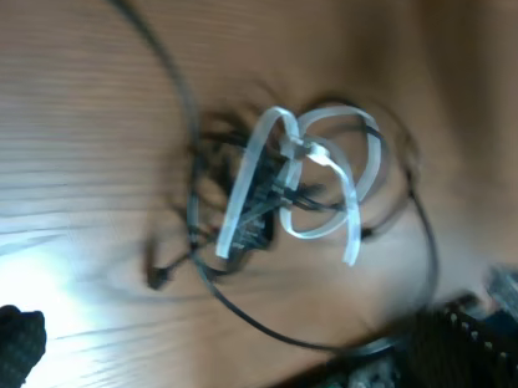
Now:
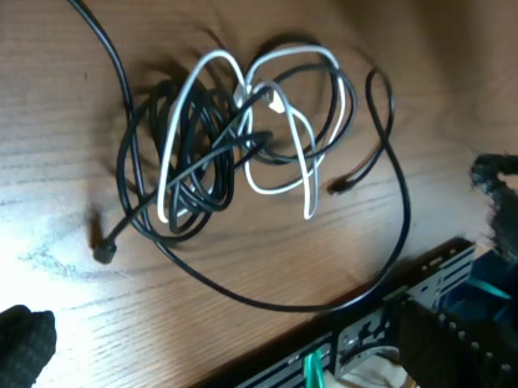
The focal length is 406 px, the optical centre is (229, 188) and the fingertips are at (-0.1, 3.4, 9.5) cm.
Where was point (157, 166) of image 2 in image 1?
[215, 203]
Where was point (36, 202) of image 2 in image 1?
[103, 228]
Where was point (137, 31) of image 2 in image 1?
[209, 85]
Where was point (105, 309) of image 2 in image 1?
[145, 333]
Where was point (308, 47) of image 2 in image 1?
[350, 109]
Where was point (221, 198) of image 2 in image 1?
[266, 238]
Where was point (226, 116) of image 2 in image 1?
[275, 164]
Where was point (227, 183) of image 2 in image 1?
[270, 224]
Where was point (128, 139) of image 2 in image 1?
[191, 178]
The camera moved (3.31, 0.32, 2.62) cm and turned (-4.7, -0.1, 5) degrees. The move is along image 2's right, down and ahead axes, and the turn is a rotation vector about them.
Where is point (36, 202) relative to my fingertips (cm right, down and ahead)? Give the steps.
Same point in image 1: (103, 228)
Lens distortion: small
With the camera's turn undone = (103, 228) rotated by (4.7, 0.1, -5) degrees = (107, 205)
Shift in x = 107 - 36 = 71 px
Pixels from centre = 107 - 229 = -122 px
Depth = (focal length * move right - pixels from centre * move ahead) / shift = (406 * 3.31 - (-122) * 2.62) / 71 = (1343.86 - (-319.64)) / 71 = 1663.5 / 71 = 23.4 cm
Right of the camera = (x - centre x) * depth / focal length = (36 - 229) * 23.4 / 406 = -11.1 cm
Down from the camera = (y - centre y) * depth / focal length = (202 - 188) * 23.4 / 406 = 0.8 cm
Offset = (right, down, depth) - fingertips = (-11.1, 0.8, 23.4) - (-0.1, 3.4, 9.5) = (-11.0, -2.6, 13.9) cm
Is that point where the fingertips would close? no
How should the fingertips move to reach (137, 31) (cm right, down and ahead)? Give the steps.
Same point in image 1: (209, 85)
Lens distortion: small
With the camera's turn undone = (209, 85) rotated by (4.7, 0.1, -5) degrees = (199, 51)
Shift in x = 199 - 137 = 62 px
Pixels from centre = 199 - 229 = -30 px
Depth = (focal length * move right - pixels from centre * move ahead) / shift = (406 * 3.31 - (-30) * 2.62) / 62 = (1343.86 - (-78.6)) / 62 = 1422.46 / 62 = 22.9 cm
Right of the camera = (x - centre x) * depth / focal length = (137 - 229) * 22.9 / 406 = -5.2 cm
Down from the camera = (y - centre y) * depth / focal length = (31 - 188) * 22.9 / 406 = -8.9 cm
Offset = (right, down, depth) - fingertips = (-5.2, -8.9, 22.9) - (-0.1, 3.4, 9.5) = (-5.1, -12.3, 13.4) cm
Is that point where the fingertips would close? no
